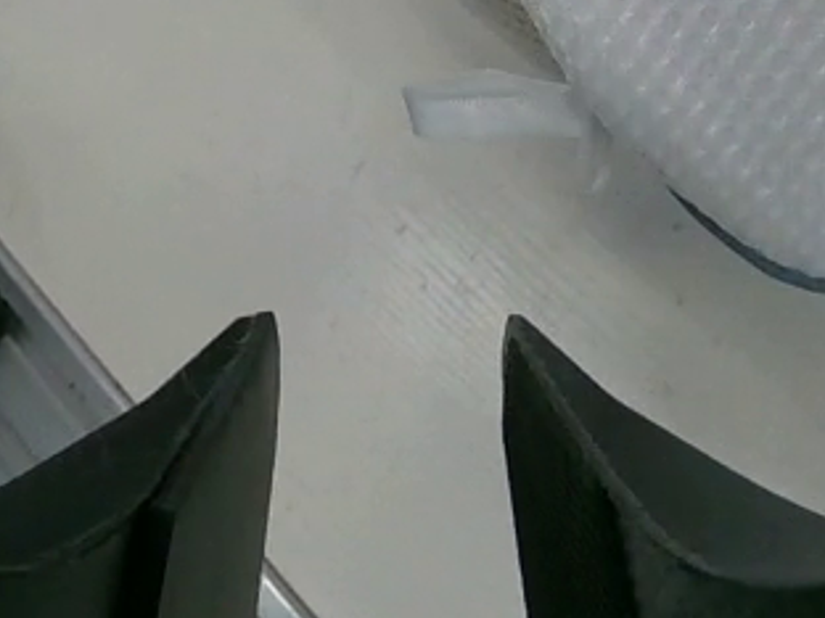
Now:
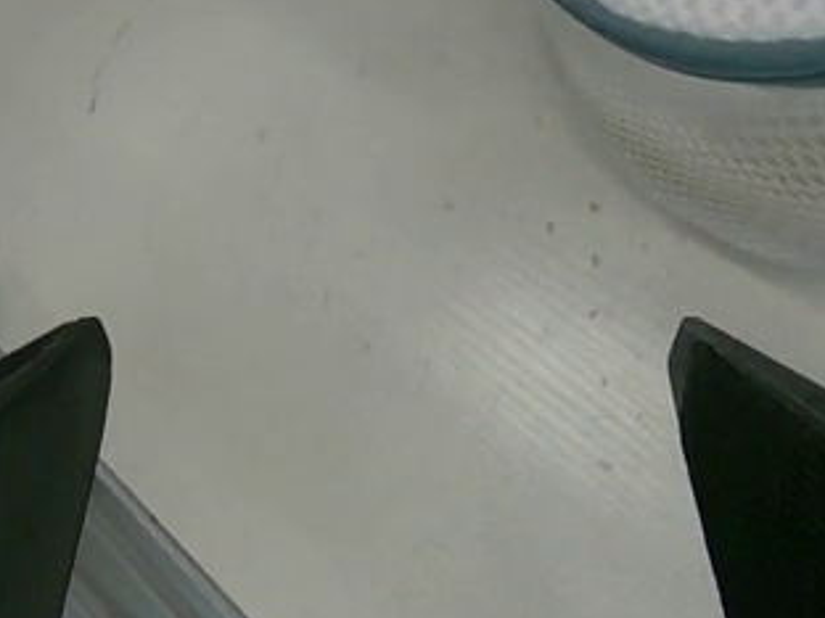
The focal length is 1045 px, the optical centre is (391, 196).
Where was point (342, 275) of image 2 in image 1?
[382, 143]
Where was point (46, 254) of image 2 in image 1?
[15, 73]
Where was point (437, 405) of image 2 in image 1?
[478, 297]
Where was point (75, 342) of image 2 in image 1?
on the gripper
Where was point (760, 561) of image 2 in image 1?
on the gripper
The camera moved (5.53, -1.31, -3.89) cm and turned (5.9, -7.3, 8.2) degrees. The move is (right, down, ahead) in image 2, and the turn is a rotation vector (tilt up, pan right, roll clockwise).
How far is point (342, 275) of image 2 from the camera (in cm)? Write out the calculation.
In image 1: (382, 143)
Lens distortion: small
Corrected for the turn = (382, 143) rotated by (-5.9, 7.3, -8.2) degrees = (516, 243)
Parallax in x = 516 − 342 = 174 px
Pixels from centre = 516 − 391 = 125 px
Depth = (focal length × move right − pixels from centre × move ahead) ÷ parallax = (1045 × 5.53 − 125 × (-3.89)) ÷ 174 = (5778.85 − (-486.25)) ÷ 174 = 6265.1 ÷ 174 = 36.0 cm
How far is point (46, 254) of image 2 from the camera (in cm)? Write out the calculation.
In image 1: (15, 73)
Lens distortion: small
Corrected for the turn = (15, 73) rotated by (-5.9, 7.3, -8.2) degrees = (155, 227)
Parallax in x = 155 − 46 = 109 px
Pixels from centre = 155 − 391 = -236 px
Depth = (focal length × move right − pixels from centre × move ahead) ÷ parallax = (1045 × 5.53 − (-236) × (-3.89)) ÷ 109 = (5778.85 − 918.04) ÷ 109 = 4860.81 ÷ 109 = 44.6 cm
